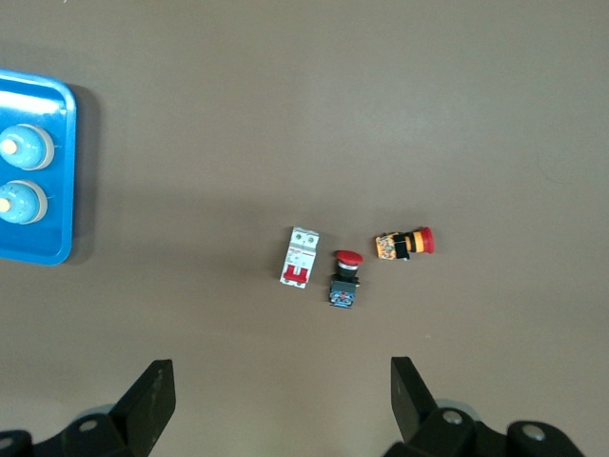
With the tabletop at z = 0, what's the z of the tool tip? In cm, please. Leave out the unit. 38.0
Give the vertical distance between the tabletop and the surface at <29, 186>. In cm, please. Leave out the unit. 1.8
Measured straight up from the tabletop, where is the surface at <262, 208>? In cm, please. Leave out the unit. 0.0
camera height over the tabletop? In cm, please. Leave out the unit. 52.8
